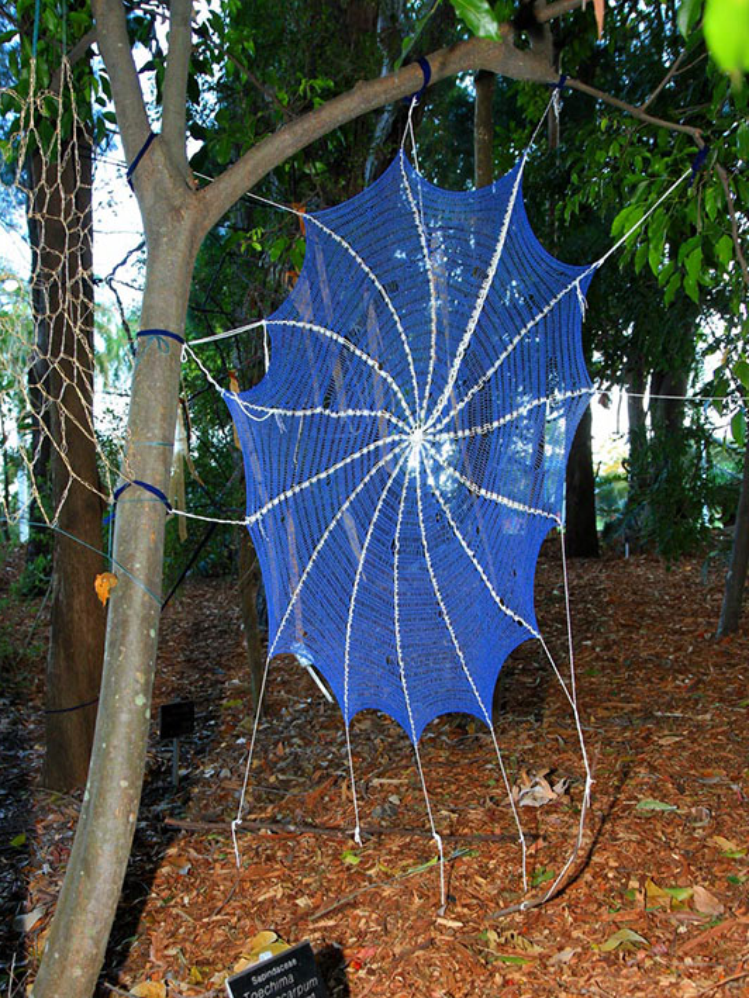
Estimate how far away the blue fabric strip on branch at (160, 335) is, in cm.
300.2
